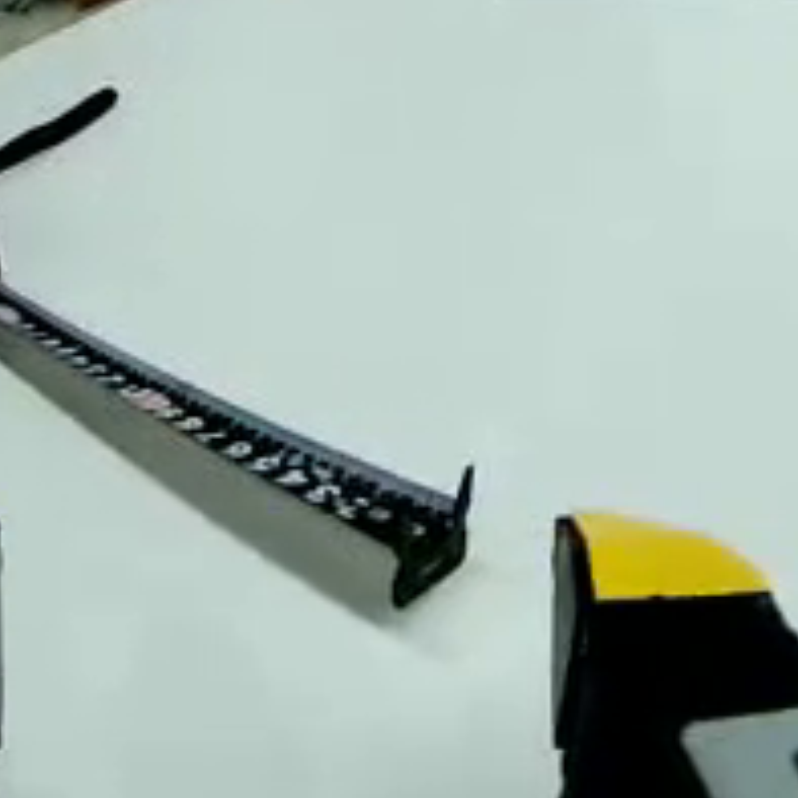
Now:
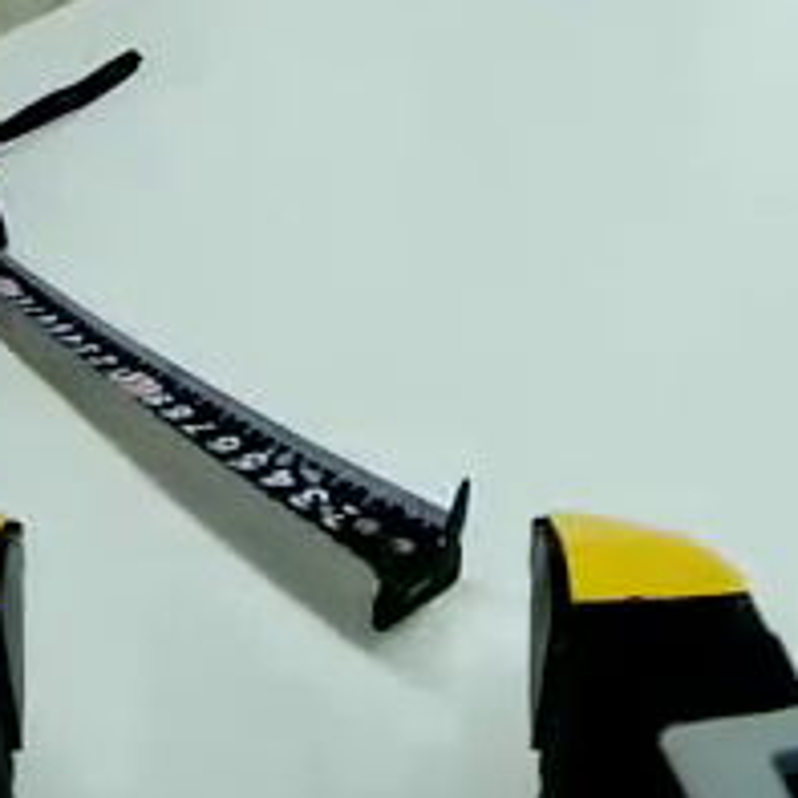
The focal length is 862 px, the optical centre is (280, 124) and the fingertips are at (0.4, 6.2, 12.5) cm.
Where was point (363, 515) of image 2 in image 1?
[374, 506]
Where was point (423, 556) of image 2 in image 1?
[432, 540]
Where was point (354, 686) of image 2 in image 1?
[365, 680]
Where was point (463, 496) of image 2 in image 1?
[468, 482]
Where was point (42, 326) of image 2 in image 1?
[46, 350]
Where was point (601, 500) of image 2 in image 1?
[620, 499]
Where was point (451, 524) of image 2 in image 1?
[457, 509]
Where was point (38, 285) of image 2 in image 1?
[37, 311]
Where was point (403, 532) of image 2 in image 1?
[413, 519]
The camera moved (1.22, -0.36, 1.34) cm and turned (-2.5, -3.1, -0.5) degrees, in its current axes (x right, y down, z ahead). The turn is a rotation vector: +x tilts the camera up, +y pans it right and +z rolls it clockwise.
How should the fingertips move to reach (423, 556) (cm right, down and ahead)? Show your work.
Same point in image 1: (432, 540)
Lens distortion: significant, but it mostly cancels in the depth
Corrected for the turn = (432, 540) rotated by (2.5, 3.1, 0.5) degrees = (474, 500)
Disparity in y = 500 − 556 = -56 px
Pixels from centre = 500 − 124 = 376 px
Depth = (focal length × move down − pixels from centre × move ahead) ÷ disparity = (862 × (-0.36) − 376 × 1.34) ÷ (-56) = (-310.32 − 503.84) ÷ (-56) = -814.16 ÷ (-56) = 14.5 cm
Right of the camera ≈ 2.7 cm
Down from the camera ≈ 8.1 cm
Offset = (right, down, depth) − fingertips = (2.7, 8.1, 14.5) − (0.4, 6.2, 12.5) = (2.3, 1.9, 2.0) cm
Between the fingers? no
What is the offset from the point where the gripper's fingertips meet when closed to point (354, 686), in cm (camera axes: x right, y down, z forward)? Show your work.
Same point in image 1: (365, 680)
Lens distortion: too large to triangulate
Depth ≈ 13.2 cm
Right of the camera ≈ 1.3 cm
Down from the camera ≈ 10.2 cm
Offset = (right, down, depth) − fingertips = (1.3, 10.2, 13.2) − (0.4, 6.2, 12.5) = (0.9, 4.0, 0.7) cm
Between the fingers? no
